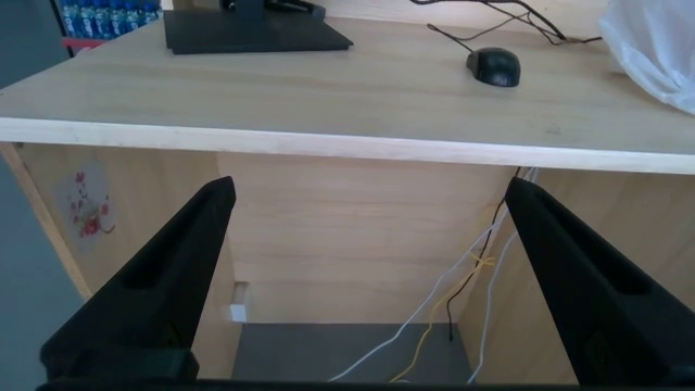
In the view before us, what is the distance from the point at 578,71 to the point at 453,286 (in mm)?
673

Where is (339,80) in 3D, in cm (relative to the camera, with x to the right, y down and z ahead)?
(-0.6, -11.3, 33.2)

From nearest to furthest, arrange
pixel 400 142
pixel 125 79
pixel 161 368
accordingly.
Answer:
pixel 161 368
pixel 400 142
pixel 125 79

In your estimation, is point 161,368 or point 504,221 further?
point 504,221

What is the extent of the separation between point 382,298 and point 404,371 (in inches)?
8.34

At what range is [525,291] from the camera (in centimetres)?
76.6

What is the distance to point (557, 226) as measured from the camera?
0.332ft

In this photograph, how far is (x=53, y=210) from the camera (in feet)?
0.78

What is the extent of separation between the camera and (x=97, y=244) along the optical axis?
0.28 m

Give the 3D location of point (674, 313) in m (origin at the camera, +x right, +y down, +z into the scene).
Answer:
(0.069, 0.024, 0.073)

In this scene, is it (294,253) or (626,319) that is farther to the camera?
(294,253)

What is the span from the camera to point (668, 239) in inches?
18.60

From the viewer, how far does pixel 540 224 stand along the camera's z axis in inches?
4.25

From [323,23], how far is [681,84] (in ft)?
1.29

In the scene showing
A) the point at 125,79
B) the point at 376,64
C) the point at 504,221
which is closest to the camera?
the point at 125,79

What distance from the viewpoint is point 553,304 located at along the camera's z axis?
0.327ft

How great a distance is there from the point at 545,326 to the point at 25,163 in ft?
2.73

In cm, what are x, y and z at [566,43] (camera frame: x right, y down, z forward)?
(33.4, -23.8, 52.6)

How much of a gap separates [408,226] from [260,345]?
55.5 cm

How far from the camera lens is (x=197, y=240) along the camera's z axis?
9.7 centimetres

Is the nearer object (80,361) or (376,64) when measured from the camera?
(80,361)

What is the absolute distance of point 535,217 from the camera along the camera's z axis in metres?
0.11

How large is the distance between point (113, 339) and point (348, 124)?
0.719 feet
